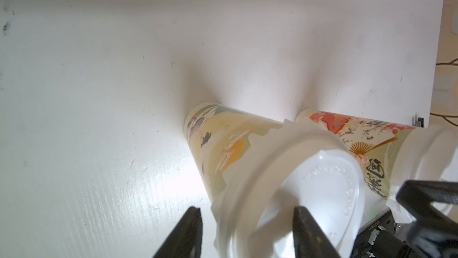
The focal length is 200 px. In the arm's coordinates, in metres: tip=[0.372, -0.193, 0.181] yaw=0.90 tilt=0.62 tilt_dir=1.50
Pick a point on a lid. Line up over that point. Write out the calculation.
Lid: at (299, 168)
Where the gripper would land: (248, 217)
Error right in the image ≈ 0.023 m
Error up in the image ≈ 0.021 m
Image right, in the arm's axes = (cos(yaw), sin(yaw)) = (cos(0.90), sin(0.90)) = (0.622, 0.783)
Image up, in the arm's axes = (-sin(yaw), cos(yaw)) = (-0.783, 0.622)
Move = error right × image right + error up × image up = 0.023 × (0.622, 0.783) + 0.021 × (-0.783, 0.622) = (-0.002, 0.031) m
Goal = tip + move = (0.372, -0.193) + (-0.002, 0.031) = (0.370, -0.162) m
Distance to move = √((-0.002)² + 0.031²) = 0.031 m
Lined up before the move (within 0.02 m)? 0.031 ≥ 0.02, so no
